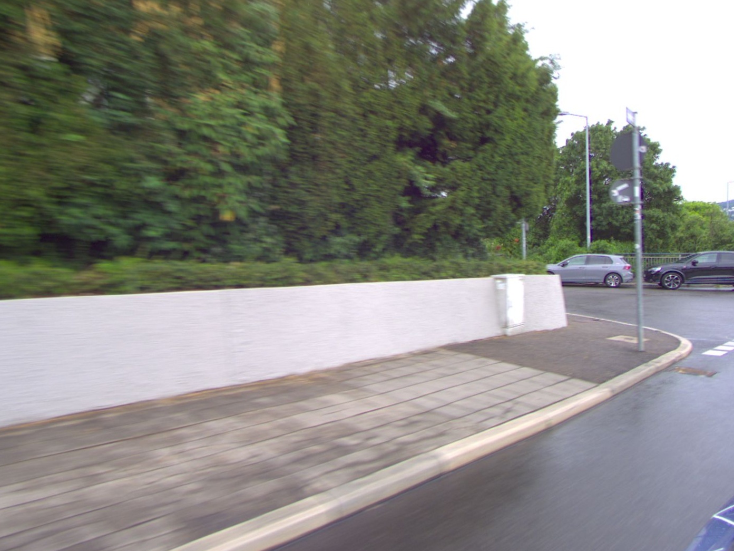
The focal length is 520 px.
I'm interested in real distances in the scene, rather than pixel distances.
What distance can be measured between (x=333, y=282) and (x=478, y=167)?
12.4 ft

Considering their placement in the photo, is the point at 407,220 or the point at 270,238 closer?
the point at 270,238

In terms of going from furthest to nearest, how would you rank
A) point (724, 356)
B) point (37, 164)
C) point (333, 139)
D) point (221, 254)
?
point (724, 356), point (333, 139), point (221, 254), point (37, 164)

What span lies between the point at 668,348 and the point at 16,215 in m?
9.11

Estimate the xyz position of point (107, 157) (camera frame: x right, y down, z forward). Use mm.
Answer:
(-2466, -1078, 4714)

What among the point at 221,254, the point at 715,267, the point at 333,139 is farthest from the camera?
the point at 715,267

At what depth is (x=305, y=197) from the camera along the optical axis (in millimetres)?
6572

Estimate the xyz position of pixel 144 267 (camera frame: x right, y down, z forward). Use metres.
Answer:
(-2.25, -0.08, 5.10)

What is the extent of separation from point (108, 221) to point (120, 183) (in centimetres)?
53

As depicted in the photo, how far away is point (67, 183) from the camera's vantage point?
4.66m

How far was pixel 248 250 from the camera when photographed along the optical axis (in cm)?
633

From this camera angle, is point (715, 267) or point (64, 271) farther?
point (715, 267)

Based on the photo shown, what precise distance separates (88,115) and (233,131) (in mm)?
1477

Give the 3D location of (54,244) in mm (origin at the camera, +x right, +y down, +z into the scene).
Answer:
(-3266, -306, 5139)

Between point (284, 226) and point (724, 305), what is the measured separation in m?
15.2

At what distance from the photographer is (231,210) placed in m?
5.97

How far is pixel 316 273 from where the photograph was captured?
22.4ft

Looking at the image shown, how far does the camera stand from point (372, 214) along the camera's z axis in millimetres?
7687

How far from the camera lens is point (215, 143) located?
18.3 feet

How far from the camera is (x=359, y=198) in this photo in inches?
294

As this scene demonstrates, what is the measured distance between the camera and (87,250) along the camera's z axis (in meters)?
5.38

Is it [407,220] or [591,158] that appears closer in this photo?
[407,220]

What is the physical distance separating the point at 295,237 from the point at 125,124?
9.19 feet
